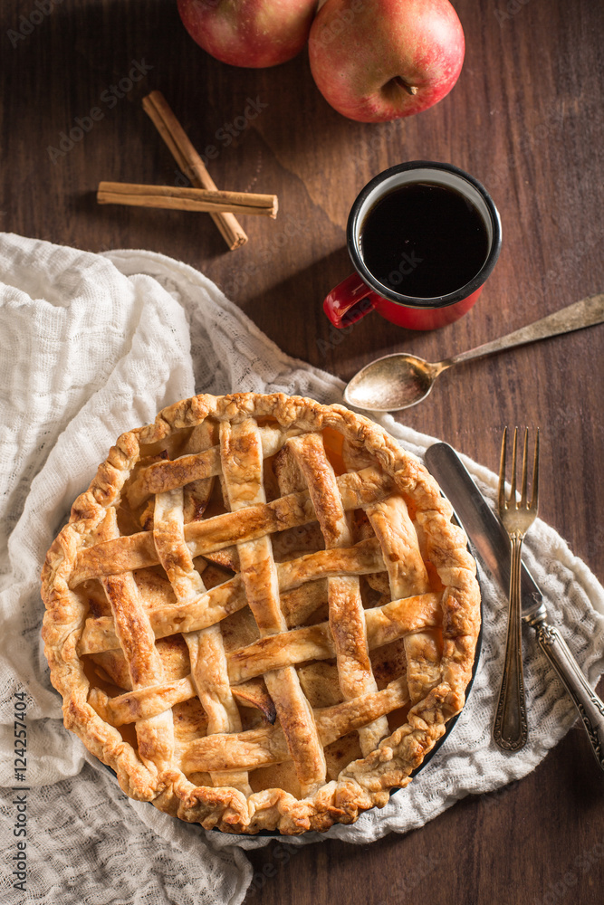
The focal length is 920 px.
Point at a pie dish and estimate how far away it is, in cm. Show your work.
Location: (259, 614)
Edges: (215, 397), (306, 828)
Size in pixels = √((306 − 215)² + (828 − 397)²) = 441 px
Actual size ≈ 21.3 cm
Depth = focal length × actual size / size in pixels = 920 × 21.3 / 441 = 44.4 cm
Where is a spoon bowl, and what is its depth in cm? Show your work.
Location: (391, 383)
Edges: (344, 397), (442, 368)
Size in pixels = √((442 − 344)² + (397 − 368)²) = 102 px
Actual size ≈ 5.9 cm
Depth = focal length × actual size / size in pixels = 920 × 5.9 / 102 = 53.2 cm
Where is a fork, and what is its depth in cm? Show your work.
Location: (517, 530)
Edges: (509, 750), (517, 430)
Size in pixels = √((517 − 509)² + (750 − 430)²) = 320 px
Actual size ≈ 17.3 cm
Depth = focal length × actual size / size in pixels = 920 × 17.3 / 320 = 49.7 cm
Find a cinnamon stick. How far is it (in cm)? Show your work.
Location: (186, 198)
Edges: (97, 193), (276, 205)
Size in pixels = √((276 − 97)² + (205 − 193)²) = 179 px
Actual size ≈ 10.5 cm
Depth = focal length × actual size / size in pixels = 920 × 10.5 / 179 = 54.0 cm
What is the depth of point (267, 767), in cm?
44.5
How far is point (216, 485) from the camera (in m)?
0.468
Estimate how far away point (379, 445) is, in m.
0.446
